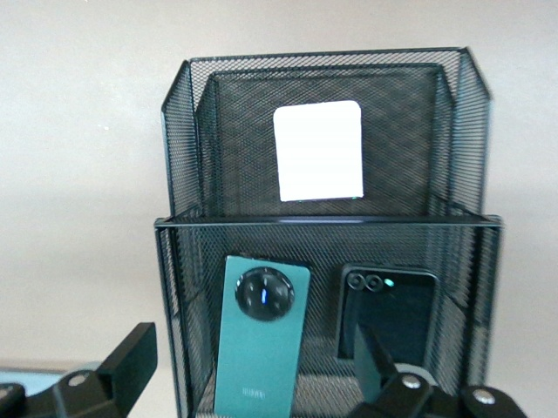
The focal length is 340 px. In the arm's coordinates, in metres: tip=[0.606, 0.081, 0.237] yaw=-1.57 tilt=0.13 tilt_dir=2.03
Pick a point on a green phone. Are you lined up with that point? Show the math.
Green phone: pixel (262, 347)
Spot straight below the gripper: (281, 262)
Offset right in the image ≈ -0.017 m
Offset up in the image ≈ -0.076 m
Image right, in the arm's axes = (cos(yaw), sin(yaw)) = (cos(-1.57), sin(-1.57)) = (0.001, -1.000)
Image up, in the arm's axes = (-sin(yaw), cos(yaw)) = (1.000, 0.001)
Move = offset right · image right + offset up · image up = -0.017 · (0.001, -1.000) + (-0.076) · (1.000, 0.001) = (-0.076, 0.017) m
Goal = tip + move = (0.606, 0.081) + (-0.076, 0.017) = (0.530, 0.098) m
Distance to move = √((-0.076)² + 0.017²) = 0.078 m
Lined up (within 0.02 m)? 0.078 ≥ 0.02, so no
